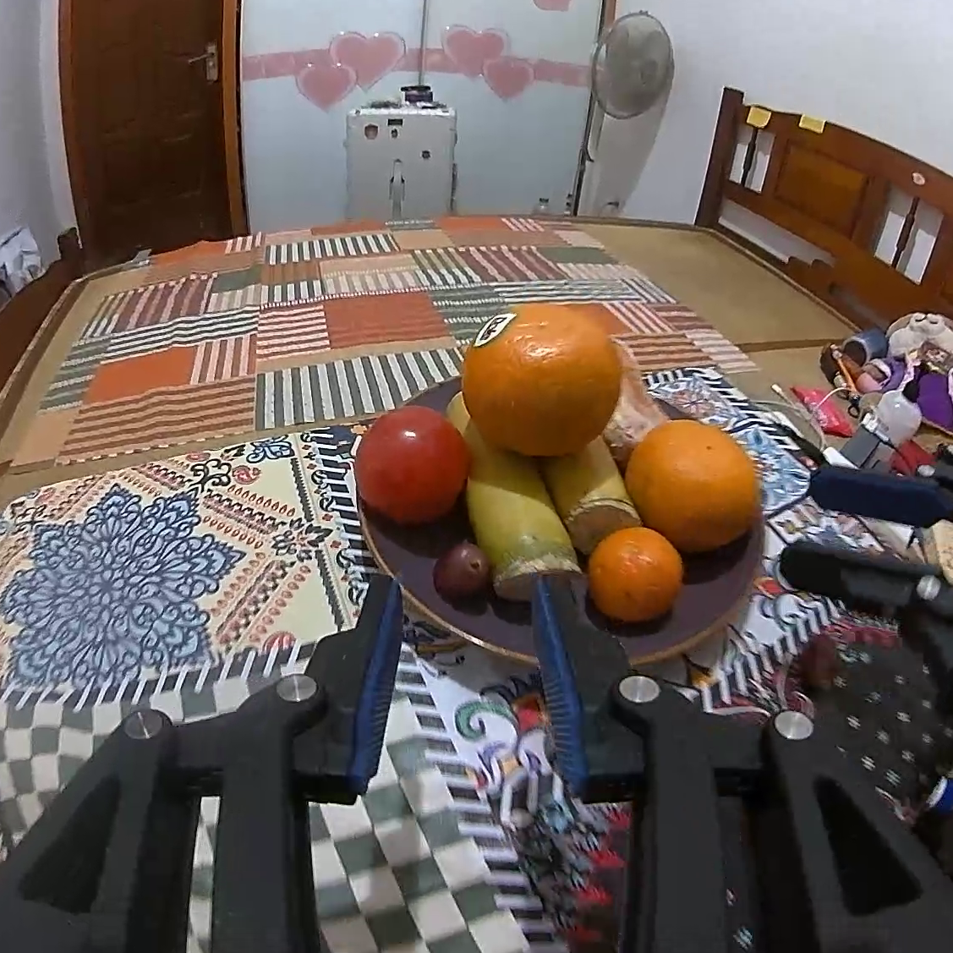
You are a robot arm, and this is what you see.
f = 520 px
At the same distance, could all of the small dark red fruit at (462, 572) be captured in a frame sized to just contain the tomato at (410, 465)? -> yes
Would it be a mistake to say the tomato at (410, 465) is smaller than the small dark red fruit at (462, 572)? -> yes
